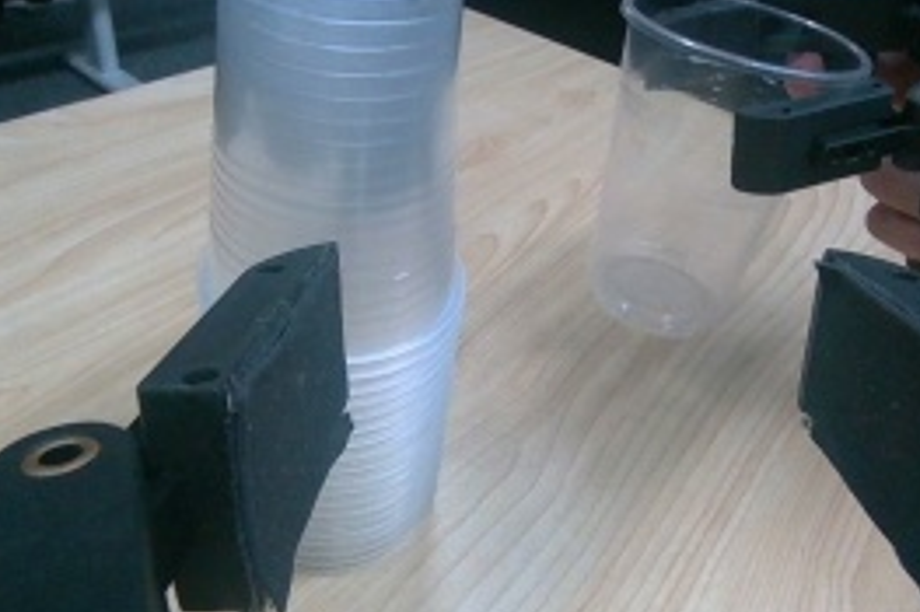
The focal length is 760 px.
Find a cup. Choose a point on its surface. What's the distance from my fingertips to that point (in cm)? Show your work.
Where the fingertips would meet: pixel (571, 327), depth ≈ 11.4 cm
Cup: pixel (669, 173), depth ≈ 21.8 cm
Ahead = object depth − fingertip depth = 21.8 − 11.4 = 10.4 cm
Right of the fingertips ≈ 3.7 cm
Down from the fingertips ≈ -3.7 cm
Total distance = √(ahead² + right² + down²) = √(10.4² + 3.7² + (-3.7)²) = 11.6 cm
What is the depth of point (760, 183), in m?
0.196
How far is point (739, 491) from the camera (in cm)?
28.5
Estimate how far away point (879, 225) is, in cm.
27.4
